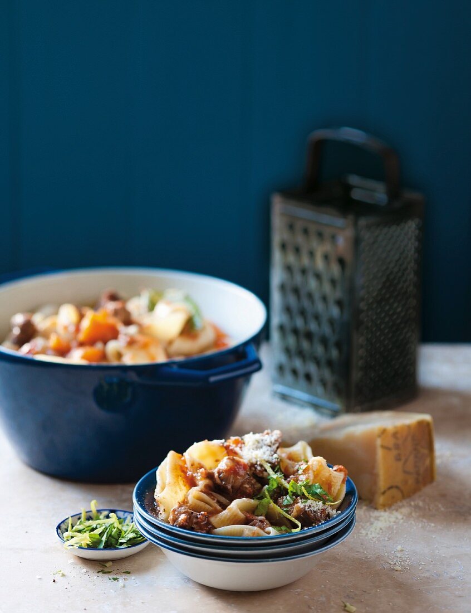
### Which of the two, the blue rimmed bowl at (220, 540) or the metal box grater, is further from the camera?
Looks like the metal box grater.

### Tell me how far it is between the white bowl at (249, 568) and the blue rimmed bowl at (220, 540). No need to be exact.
Roughly 3 cm.

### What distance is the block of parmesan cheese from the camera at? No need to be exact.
It's roughly 105 cm from the lens.

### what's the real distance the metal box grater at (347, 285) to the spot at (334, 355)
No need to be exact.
It's about 7 cm.

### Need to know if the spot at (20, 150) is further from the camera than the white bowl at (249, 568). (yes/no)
yes

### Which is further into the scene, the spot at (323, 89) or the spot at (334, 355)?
That would be the spot at (323, 89).

